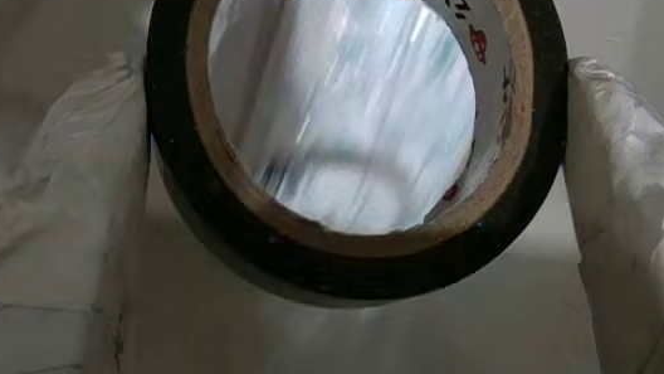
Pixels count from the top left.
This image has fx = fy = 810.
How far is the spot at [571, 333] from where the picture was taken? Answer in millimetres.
423 millimetres
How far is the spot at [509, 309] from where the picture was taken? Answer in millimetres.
416 millimetres
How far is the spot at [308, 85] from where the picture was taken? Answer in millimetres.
346 millimetres
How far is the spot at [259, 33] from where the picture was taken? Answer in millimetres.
347 millimetres
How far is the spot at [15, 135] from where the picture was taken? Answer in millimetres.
359 millimetres
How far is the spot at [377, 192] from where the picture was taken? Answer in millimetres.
359 millimetres
